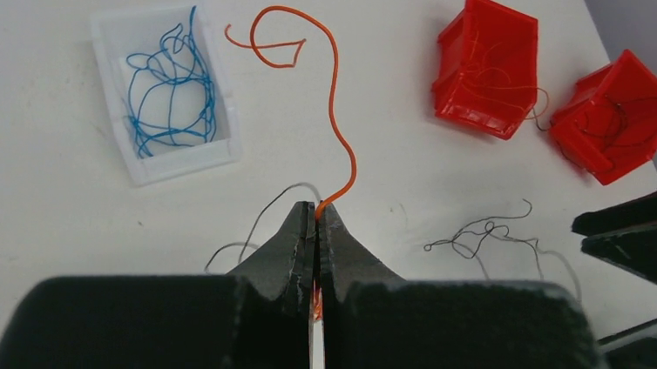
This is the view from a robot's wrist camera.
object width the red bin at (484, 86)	14.0 cm.
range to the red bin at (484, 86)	56.4 cm.
